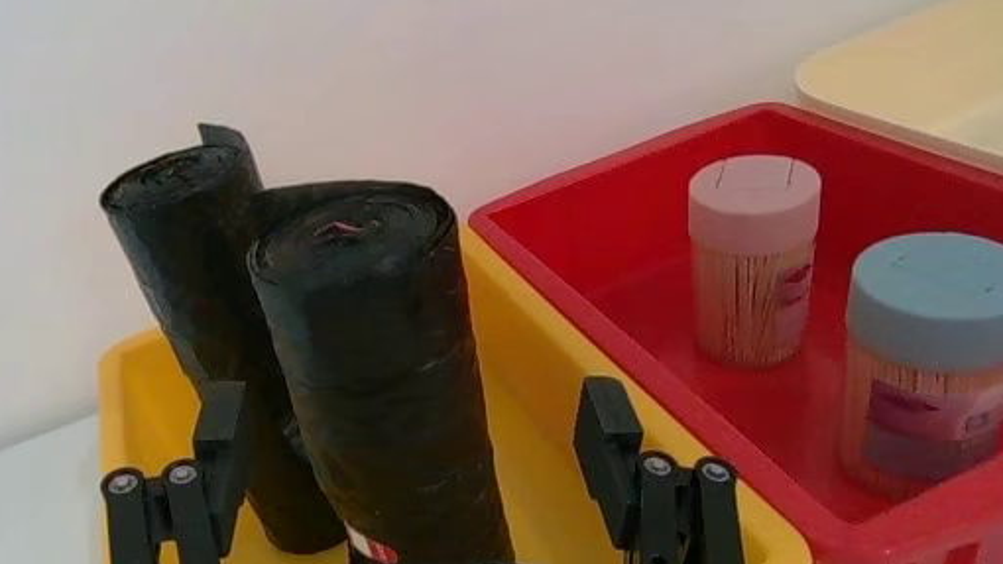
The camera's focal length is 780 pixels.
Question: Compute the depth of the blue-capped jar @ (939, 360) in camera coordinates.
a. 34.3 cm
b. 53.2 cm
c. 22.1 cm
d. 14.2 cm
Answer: c. 22.1 cm

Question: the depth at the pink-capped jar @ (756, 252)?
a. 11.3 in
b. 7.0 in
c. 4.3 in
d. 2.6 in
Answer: a. 11.3 in

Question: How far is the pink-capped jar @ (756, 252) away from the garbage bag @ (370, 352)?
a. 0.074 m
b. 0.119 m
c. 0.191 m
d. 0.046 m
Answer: c. 0.191 m

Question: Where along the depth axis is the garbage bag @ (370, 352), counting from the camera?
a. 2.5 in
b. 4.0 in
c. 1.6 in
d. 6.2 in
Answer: d. 6.2 in

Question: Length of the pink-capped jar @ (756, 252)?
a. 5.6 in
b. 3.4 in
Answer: b. 3.4 in

